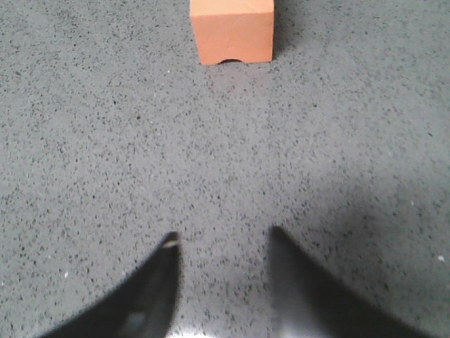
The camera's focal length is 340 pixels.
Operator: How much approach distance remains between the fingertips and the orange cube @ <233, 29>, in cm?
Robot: 18.6 centimeters
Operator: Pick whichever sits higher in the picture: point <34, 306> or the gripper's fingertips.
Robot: the gripper's fingertips
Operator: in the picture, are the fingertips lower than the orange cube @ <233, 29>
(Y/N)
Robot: Y
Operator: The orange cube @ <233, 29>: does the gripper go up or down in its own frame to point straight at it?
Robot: up
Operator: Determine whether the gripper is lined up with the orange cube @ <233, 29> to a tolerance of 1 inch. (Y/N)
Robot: N
